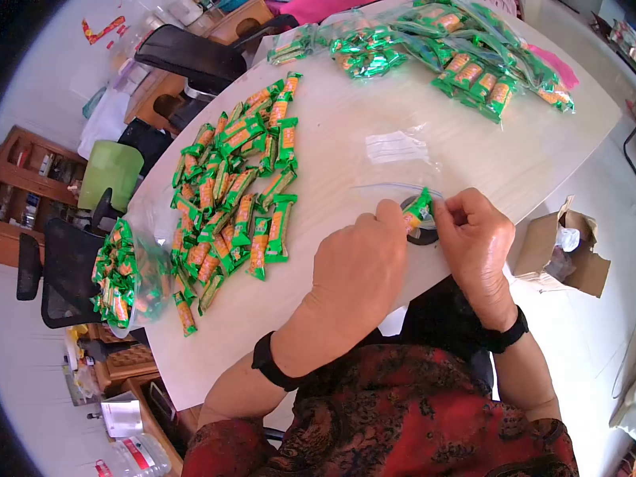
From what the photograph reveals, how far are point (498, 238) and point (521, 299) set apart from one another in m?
0.852

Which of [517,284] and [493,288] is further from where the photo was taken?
[517,284]

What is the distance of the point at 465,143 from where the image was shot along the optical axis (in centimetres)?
26.2

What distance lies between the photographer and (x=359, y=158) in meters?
0.301

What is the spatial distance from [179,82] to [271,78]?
65.2 centimetres

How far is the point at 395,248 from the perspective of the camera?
177mm

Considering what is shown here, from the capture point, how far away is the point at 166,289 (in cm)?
38.5

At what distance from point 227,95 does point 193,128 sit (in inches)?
4.41

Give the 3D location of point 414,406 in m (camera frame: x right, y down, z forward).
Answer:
(0.099, 0.180, 0.200)

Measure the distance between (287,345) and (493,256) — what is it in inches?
8.09

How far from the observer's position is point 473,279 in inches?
7.90

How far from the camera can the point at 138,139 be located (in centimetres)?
121.0

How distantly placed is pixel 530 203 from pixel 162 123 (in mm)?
1430

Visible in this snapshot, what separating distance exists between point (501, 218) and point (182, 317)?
1.533 ft

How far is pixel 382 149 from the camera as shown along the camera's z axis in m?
0.269

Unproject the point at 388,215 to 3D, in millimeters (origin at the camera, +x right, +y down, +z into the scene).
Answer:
(58, -19, 195)

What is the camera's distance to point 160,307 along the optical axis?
1.258ft

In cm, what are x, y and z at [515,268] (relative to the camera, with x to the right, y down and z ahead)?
(77.7, 10.7, 72.3)

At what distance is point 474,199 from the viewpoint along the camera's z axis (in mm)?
191
